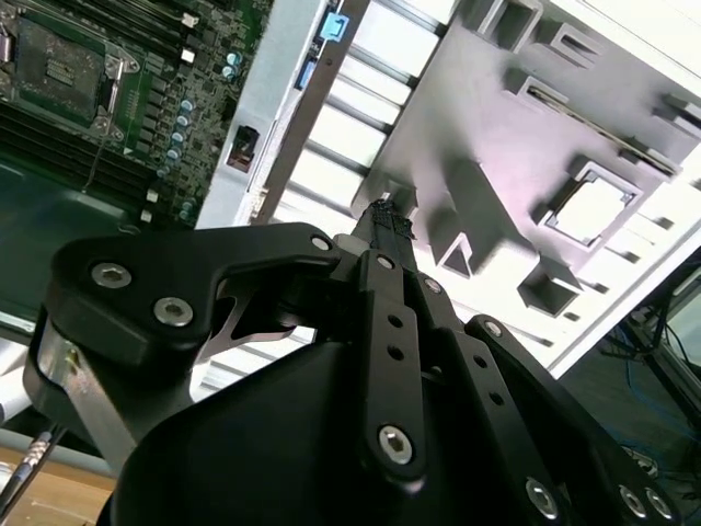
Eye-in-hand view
Which is the more distant of point column 195, row 152 and point column 394, row 230?
Point column 195, row 152
Which is the more distant of point column 56, row 311 and point column 77, row 501?
Point column 77, row 501
Which is the more distant of point column 462, row 382 and point column 342, row 316?
Point column 342, row 316
Estimate how far from the lens point column 671, row 433 is.
Roughly 1755 mm
